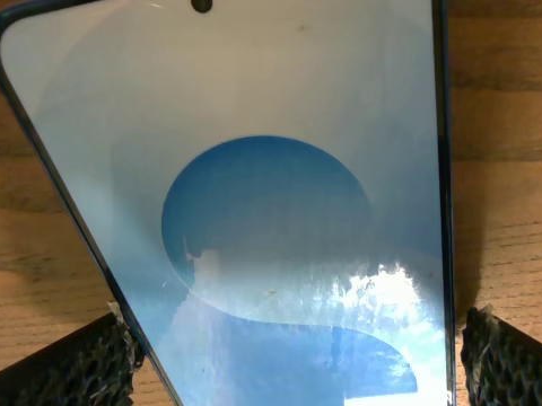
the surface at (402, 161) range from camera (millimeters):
75
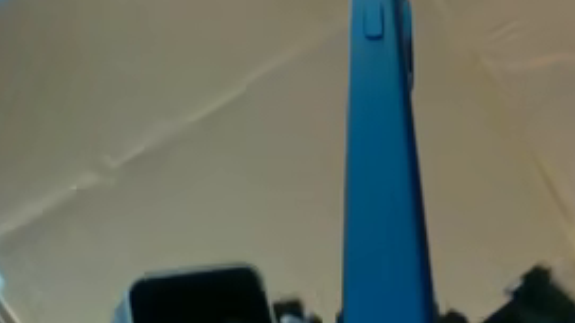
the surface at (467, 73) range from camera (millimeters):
791
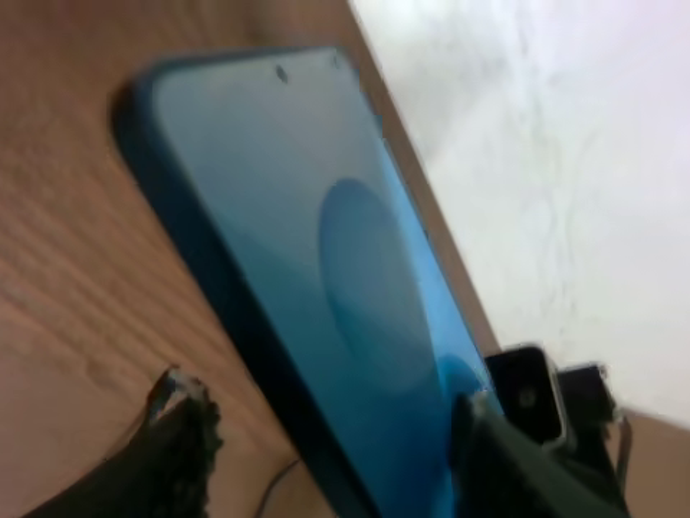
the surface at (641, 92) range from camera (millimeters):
345
